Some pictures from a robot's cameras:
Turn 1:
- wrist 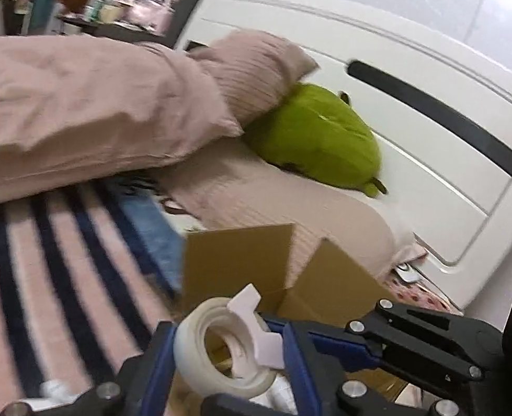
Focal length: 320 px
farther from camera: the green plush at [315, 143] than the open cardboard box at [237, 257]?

yes

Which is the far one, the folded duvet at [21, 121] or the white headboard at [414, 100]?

the white headboard

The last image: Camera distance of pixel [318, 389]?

73 millimetres

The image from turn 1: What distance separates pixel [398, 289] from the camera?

604 millimetres

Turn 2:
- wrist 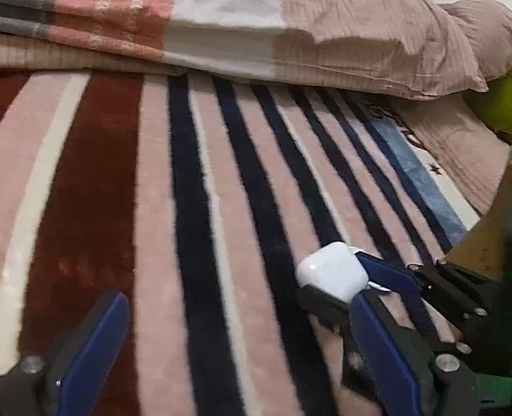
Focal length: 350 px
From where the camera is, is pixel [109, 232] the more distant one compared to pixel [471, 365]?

yes

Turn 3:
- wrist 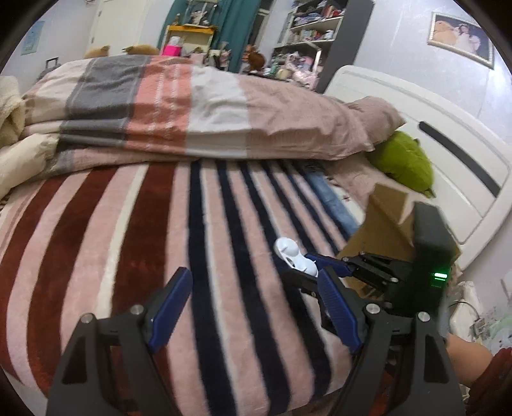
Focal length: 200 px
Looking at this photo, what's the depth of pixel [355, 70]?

987 millimetres

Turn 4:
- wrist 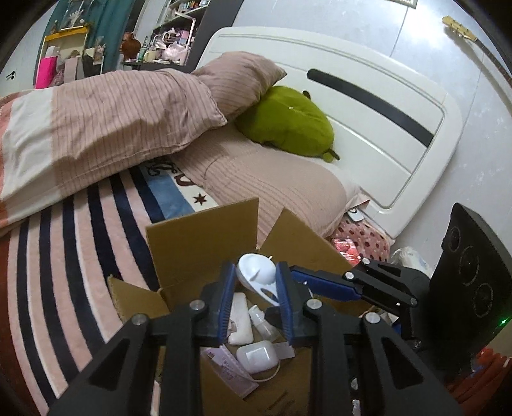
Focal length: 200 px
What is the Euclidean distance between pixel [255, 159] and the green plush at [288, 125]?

153 millimetres

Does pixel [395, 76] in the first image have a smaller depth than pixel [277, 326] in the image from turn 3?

no

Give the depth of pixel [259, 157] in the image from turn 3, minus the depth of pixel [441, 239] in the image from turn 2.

120 millimetres

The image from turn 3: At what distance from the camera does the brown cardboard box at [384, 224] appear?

231 millimetres

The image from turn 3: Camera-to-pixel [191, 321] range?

206 millimetres

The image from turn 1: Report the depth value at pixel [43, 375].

226 millimetres

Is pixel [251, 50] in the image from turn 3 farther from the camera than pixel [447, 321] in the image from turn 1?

yes

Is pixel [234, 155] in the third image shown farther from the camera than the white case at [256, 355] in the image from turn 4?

yes

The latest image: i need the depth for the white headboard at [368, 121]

527 millimetres

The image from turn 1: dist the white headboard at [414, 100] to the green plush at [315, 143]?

310 millimetres

